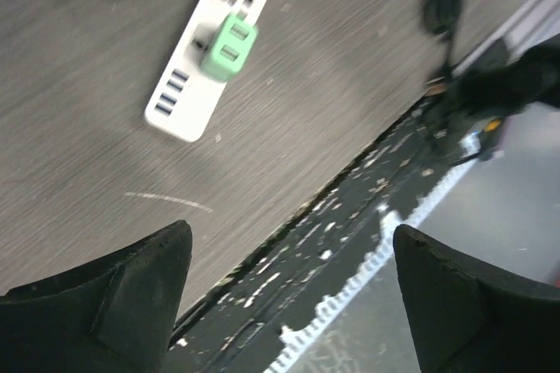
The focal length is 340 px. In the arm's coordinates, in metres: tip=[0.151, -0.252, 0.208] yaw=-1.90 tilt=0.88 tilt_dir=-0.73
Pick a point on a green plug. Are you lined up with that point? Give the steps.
Green plug: at (227, 54)
Where the gripper would land if it went straight down: (205, 191)
Gap right in the image: about 0.002 m
Gap up in the image: about 0.108 m
Image right, in the arm's axes = (cos(yaw), sin(yaw)) = (cos(-1.90), sin(-1.90)) = (-0.323, -0.946)
Image up, in the arm's axes = (-sin(yaw), cos(yaw)) = (0.946, -0.323)
Move = gap right * image right + gap up * image up = 0.002 * (-0.323, -0.946) + 0.108 * (0.946, -0.323) = (0.102, -0.037) m
Target = tip + move = (0.151, -0.252) + (0.102, -0.037) = (0.253, -0.289) m
Distance to move = sqrt(0.102^2 + (-0.037)^2) = 0.109 m
Lined up (within 0.02 m)? 0.109 >= 0.02, so no
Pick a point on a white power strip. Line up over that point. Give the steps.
White power strip: at (186, 96)
Where the gripper would land if it went straight down: (205, 191)
Gap right in the image: about -0.022 m
Gap up in the image: about 0.083 m
Image right, in the arm's axes = (cos(yaw), sin(yaw)) = (cos(-1.90), sin(-1.90)) = (-0.323, -0.946)
Image up, in the arm's axes = (-sin(yaw), cos(yaw)) = (0.946, -0.323)
Move = gap right * image right + gap up * image up = -0.022 * (-0.323, -0.946) + 0.083 * (0.946, -0.323) = (0.086, -0.006) m
Target = tip + move = (0.151, -0.252) + (0.086, -0.006) = (0.237, -0.258) m
Distance to move = sqrt(0.086^2 + (-0.006)^2) = 0.086 m
Lined up before the move (within 0.02 m)? 0.086 >= 0.02, so no
